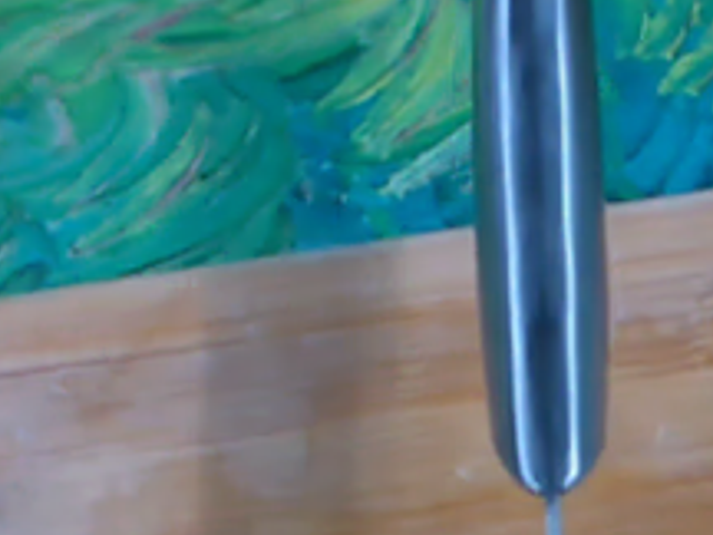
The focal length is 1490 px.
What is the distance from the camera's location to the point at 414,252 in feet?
1.049

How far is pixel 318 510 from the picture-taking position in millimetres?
313

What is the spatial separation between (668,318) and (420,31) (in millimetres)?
88

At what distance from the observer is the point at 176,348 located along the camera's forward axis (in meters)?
0.327

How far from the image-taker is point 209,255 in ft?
1.110

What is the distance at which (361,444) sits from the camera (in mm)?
314

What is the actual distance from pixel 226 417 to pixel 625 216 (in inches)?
3.71

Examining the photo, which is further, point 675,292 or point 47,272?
point 47,272

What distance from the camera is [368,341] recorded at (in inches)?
12.52

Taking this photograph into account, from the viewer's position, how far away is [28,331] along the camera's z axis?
0.335 meters

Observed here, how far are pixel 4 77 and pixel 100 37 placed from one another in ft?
0.077

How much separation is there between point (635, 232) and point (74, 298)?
122 mm

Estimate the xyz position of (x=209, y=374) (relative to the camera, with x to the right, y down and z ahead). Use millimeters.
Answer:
(-31, 23, 324)

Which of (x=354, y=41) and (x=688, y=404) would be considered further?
(x=354, y=41)

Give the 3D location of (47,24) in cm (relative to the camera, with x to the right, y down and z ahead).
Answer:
(-7.0, -5.6, 35.8)

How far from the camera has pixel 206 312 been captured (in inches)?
12.89
